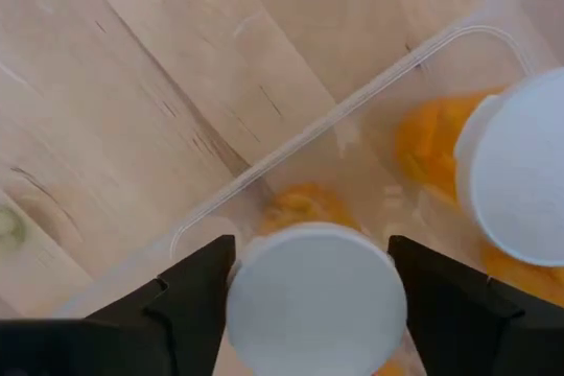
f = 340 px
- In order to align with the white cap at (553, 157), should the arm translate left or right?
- Right.
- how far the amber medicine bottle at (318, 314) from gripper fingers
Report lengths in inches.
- 1.0 inches.
